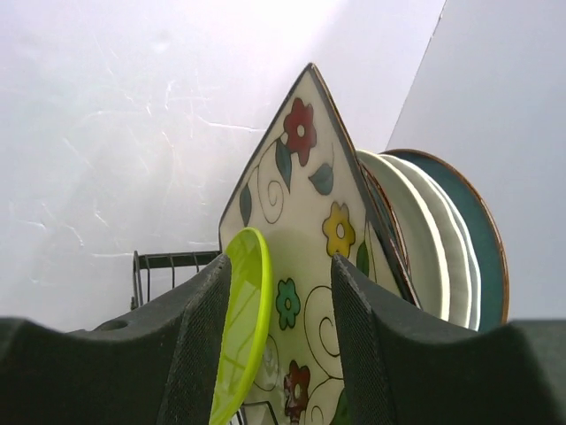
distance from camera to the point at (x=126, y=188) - 42.3 centimetres
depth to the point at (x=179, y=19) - 35.4 centimetres
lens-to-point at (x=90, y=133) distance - 36.7 centimetres
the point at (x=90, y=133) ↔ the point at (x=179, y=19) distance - 15.0 centimetres
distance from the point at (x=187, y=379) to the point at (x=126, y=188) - 38.7 centimetres
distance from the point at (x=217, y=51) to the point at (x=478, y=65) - 38.6 centimetres
